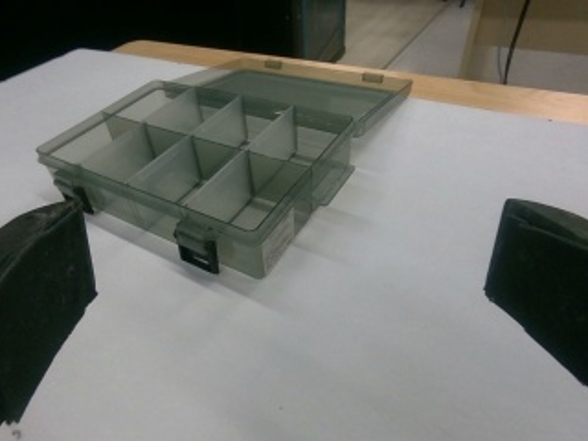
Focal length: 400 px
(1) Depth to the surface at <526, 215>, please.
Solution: 0.083 metres
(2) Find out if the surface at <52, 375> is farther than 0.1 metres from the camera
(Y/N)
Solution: Y
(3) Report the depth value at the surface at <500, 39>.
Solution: 1.325 metres
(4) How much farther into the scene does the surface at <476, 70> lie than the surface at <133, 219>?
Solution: 1.158 metres
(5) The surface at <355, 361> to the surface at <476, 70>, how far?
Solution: 1.483 metres
